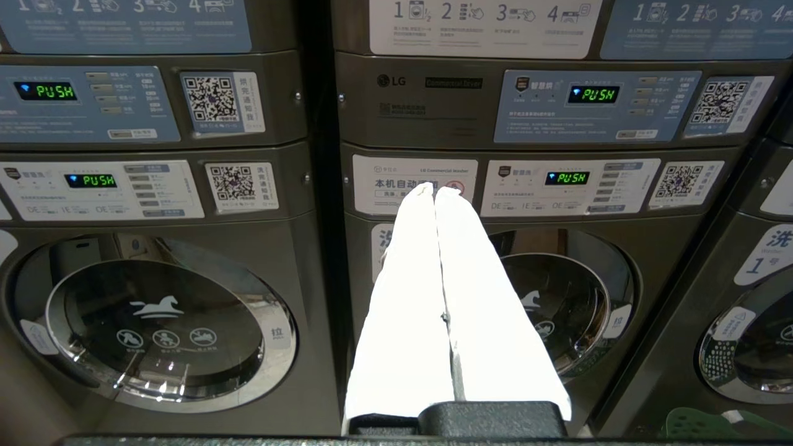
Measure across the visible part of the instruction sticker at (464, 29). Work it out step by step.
Physical span ≈ 28.3 cm
Edge pixels: (370, 29), (593, 29)
Span in pixels = 593 - 370 = 223 px
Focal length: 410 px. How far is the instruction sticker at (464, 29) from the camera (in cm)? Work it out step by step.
Distance from the camera = focal length · physical span / span in pixels = 410 · 28.3 / 223 = 52.0 cm
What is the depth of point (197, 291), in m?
0.782
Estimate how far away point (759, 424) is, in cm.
105.3
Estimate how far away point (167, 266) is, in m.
0.739
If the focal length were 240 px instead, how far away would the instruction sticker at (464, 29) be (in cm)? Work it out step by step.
Distance from the camera = focal length · physical span / span in pixels = 240 · 28.3 / 223 = 30.5 cm
